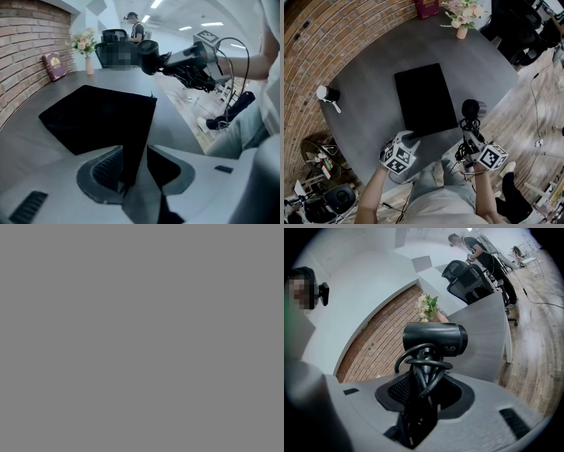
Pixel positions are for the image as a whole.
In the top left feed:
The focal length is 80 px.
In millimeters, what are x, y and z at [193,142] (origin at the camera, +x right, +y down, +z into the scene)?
(126, 74, 167)

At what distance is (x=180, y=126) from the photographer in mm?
200

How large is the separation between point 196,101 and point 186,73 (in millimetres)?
2245

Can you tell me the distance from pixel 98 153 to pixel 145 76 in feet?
1.634

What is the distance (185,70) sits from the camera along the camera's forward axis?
17.9 cm

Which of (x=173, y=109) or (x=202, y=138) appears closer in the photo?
(x=173, y=109)

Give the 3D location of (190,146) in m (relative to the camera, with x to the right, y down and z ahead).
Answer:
(0.114, 0.080, 0.159)

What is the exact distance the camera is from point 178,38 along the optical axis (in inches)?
97.76

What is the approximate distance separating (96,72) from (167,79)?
2979 millimetres

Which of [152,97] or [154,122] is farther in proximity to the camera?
[152,97]

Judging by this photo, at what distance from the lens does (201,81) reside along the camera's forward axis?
173 millimetres

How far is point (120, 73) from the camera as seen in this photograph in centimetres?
50.2

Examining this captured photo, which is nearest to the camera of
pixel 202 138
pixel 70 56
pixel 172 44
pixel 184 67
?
pixel 184 67

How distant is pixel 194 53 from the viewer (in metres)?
0.151

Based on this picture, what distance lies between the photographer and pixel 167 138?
172 millimetres

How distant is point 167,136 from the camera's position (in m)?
0.176

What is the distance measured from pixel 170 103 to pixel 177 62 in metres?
0.144
